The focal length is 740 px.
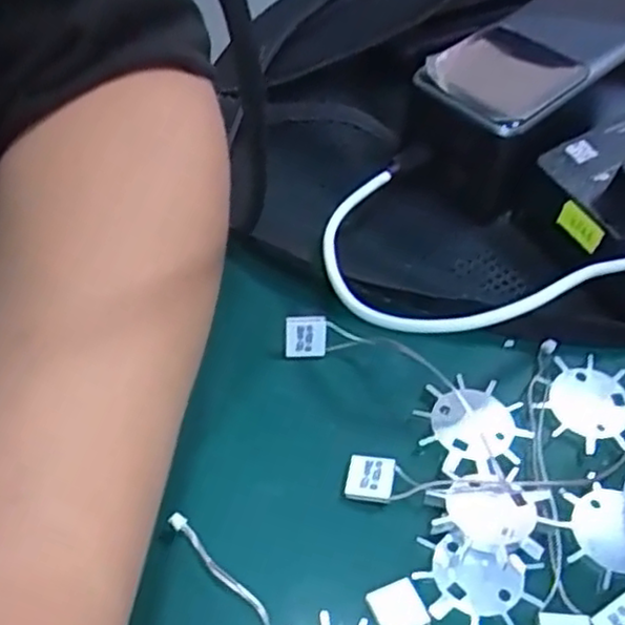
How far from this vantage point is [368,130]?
362 mm

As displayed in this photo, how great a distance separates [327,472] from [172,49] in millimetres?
158

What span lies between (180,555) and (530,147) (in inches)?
8.30

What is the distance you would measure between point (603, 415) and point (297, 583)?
12.9 cm

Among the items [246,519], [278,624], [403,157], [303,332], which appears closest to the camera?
[278,624]

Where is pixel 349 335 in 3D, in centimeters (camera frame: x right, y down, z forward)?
(1.4, 0.9, 29.2)

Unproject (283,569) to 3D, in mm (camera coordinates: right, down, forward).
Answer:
(-10, 85, 239)

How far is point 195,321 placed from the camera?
9.12 inches

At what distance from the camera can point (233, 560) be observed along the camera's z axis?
240 mm

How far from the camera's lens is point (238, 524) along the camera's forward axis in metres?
0.249

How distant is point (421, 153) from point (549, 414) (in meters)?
0.127

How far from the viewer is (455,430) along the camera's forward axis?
0.273 m

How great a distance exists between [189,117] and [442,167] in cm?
12.4

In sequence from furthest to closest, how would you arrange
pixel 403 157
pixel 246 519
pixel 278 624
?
pixel 403 157 > pixel 246 519 > pixel 278 624

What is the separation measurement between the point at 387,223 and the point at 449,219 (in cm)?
2.7

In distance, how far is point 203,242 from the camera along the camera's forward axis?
23.8cm

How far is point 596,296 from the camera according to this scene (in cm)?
29.7

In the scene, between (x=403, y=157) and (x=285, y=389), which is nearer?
(x=285, y=389)

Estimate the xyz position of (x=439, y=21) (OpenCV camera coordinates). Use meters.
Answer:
(0.062, -0.144, 0.394)

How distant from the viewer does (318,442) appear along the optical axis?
0.890 feet

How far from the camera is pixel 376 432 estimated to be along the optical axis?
27.5 centimetres

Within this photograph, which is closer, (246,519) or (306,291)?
(246,519)

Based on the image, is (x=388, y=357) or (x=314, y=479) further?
(x=388, y=357)
